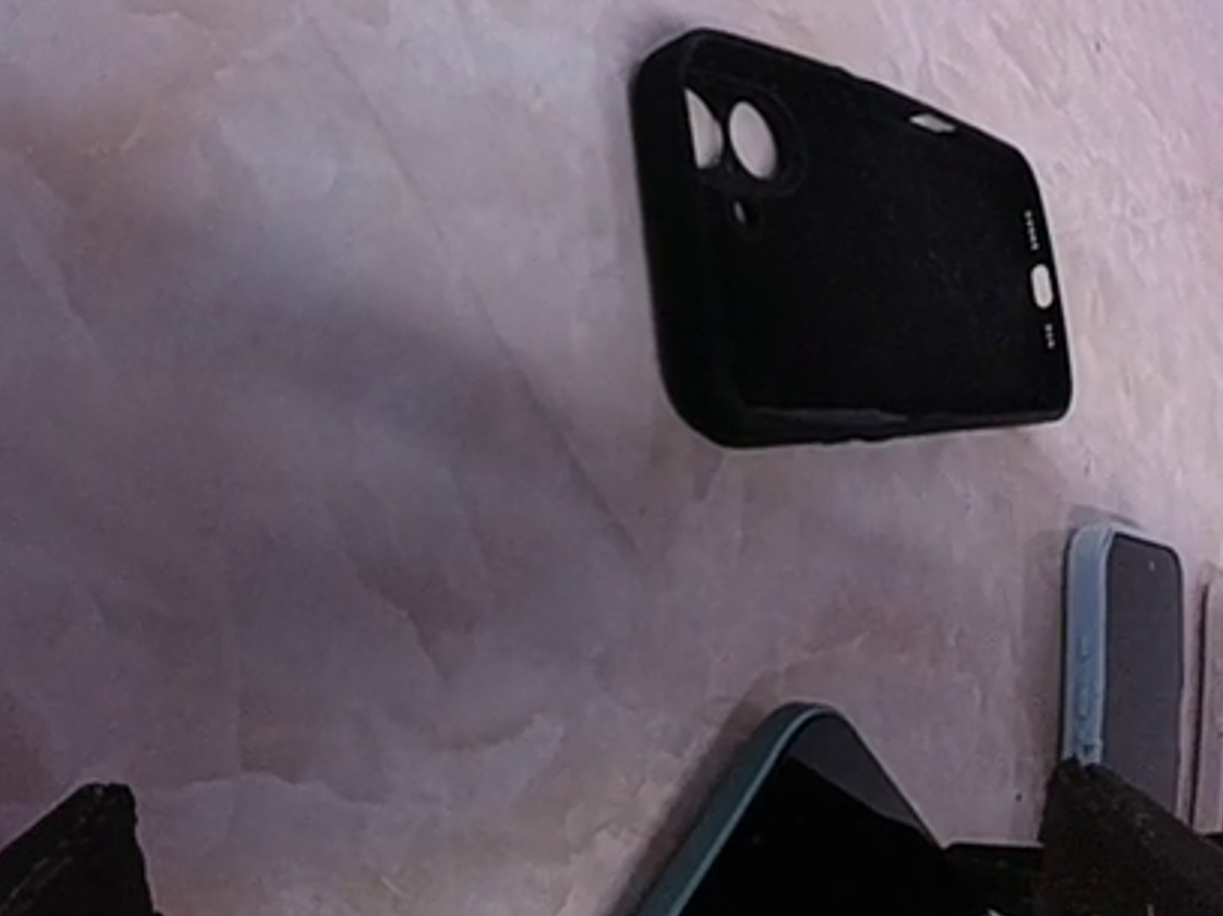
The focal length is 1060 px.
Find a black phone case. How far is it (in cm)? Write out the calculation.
Location: (839, 298)
Endpoints: (830, 67), (873, 437)
Size in the image = √((873 − 830)² + (437 − 67)²) = 372 px
True size ≈ 7.7 cm
Distance = focal length × true size / size in the image = 1060 × 7.7 / 372 = 21.9 cm
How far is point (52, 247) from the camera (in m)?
0.116
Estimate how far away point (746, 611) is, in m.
0.181
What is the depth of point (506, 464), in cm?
15.4
